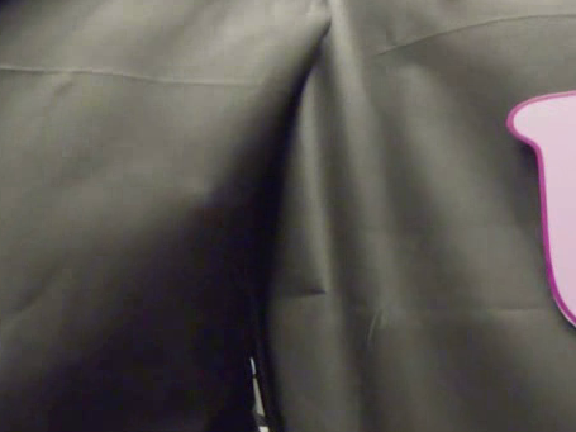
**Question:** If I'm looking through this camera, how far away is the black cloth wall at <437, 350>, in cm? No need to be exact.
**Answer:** 34 cm.

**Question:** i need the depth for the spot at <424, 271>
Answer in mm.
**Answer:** 365 mm.

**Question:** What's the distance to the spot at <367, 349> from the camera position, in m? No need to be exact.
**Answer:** 0.36 m.

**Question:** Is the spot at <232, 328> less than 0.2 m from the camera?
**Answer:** No.

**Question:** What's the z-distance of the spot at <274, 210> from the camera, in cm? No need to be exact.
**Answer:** 43 cm.

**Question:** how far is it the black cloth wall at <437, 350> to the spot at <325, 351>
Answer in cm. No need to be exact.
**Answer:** 10 cm.

